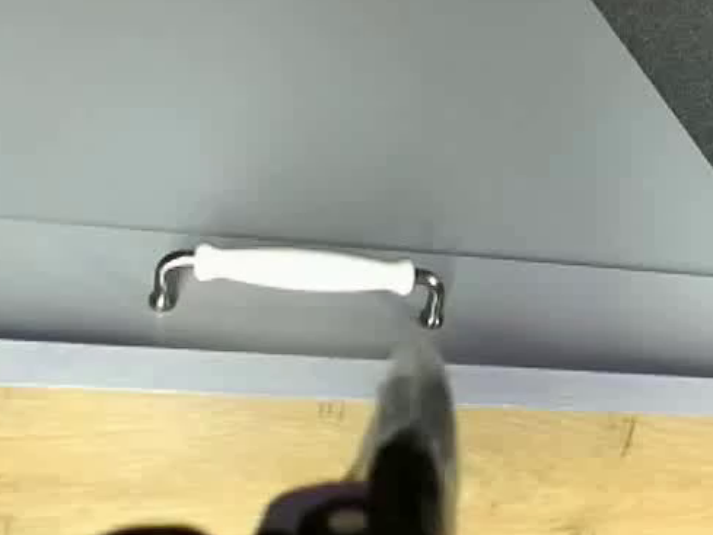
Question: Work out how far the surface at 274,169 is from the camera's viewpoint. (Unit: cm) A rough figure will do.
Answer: 62 centimeters

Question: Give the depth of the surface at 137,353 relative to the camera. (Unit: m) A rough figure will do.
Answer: 0.44 meters

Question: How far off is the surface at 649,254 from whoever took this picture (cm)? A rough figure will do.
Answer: 62 centimeters

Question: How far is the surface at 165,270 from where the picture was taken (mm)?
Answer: 495 millimeters

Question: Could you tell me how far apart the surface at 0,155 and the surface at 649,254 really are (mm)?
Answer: 358 millimeters

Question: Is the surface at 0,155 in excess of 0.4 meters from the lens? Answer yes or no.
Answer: yes

